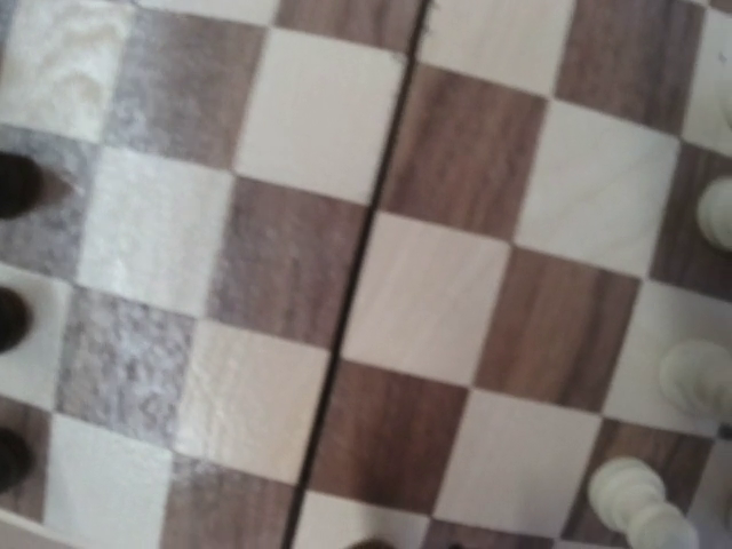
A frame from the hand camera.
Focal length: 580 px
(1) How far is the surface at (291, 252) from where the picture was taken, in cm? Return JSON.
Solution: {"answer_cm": 11.6}
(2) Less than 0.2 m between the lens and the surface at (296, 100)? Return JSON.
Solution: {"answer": true}
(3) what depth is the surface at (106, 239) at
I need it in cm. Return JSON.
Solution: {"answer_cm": 11.7}
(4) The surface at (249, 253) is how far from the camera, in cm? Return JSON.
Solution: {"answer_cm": 11.6}
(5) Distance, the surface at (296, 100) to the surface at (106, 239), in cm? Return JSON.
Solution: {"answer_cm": 4.9}
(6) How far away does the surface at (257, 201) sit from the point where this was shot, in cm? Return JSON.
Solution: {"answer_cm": 11.5}
